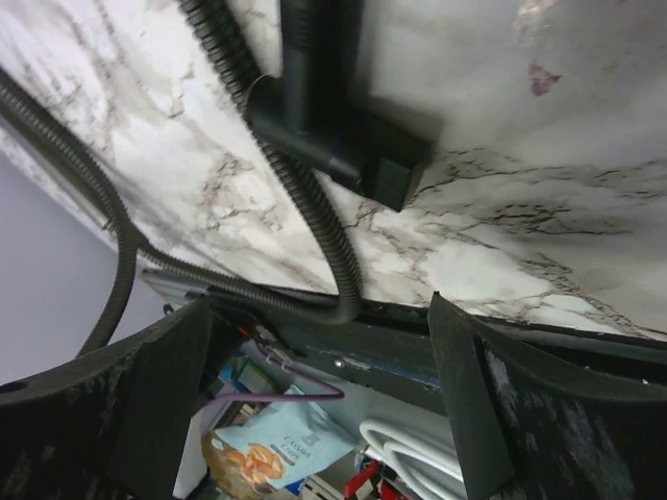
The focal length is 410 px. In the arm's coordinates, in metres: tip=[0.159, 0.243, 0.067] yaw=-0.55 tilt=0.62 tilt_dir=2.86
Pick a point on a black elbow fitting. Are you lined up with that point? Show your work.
Black elbow fitting: pixel (299, 111)
Where the gripper would land, going straight down: (393, 208)
Offset right in the image ≈ -0.025 m
Offset up in the image ≈ 0.055 m
Image right, in the arm's axes = (cos(yaw), sin(yaw)) = (cos(-0.55), sin(-0.55)) = (0.853, -0.523)
Image up, in the arm's axes = (-sin(yaw), cos(yaw)) = (0.523, 0.853)
Move = offset right × image right + offset up × image up = -0.025 × (0.853, -0.523) + 0.055 × (0.523, 0.853) = (0.007, 0.060) m
Goal = tip + move = (0.159, 0.243) + (0.007, 0.060) = (0.166, 0.303) m
Distance to move = √(0.007² + 0.060²) = 0.060 m
Lined up (within 0.02 m)? 0.060 ≥ 0.02, so no
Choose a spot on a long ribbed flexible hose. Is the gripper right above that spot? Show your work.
Long ribbed flexible hose: pixel (216, 28)
Where the gripper would land, going straight down: (393, 208)
Offset right in the image ≈ -0.066 m
Offset up in the image ≈ 0.063 m
Image right, in the arm's axes = (cos(yaw), sin(yaw)) = (cos(-0.55), sin(-0.55)) = (0.853, -0.523)
Image up, in the arm's axes = (-sin(yaw), cos(yaw)) = (0.523, 0.853)
Move = offset right × image right + offset up × image up = -0.066 × (0.853, -0.523) + 0.063 × (0.523, 0.853) = (-0.023, 0.088) m
Goal = tip + move = (0.159, 0.243) + (-0.023, 0.088) = (0.136, 0.331) m
Distance to move = √((-0.023)² + 0.088²) = 0.091 m
Lined up (within 0.02 m)? 0.091 ≥ 0.02, so no
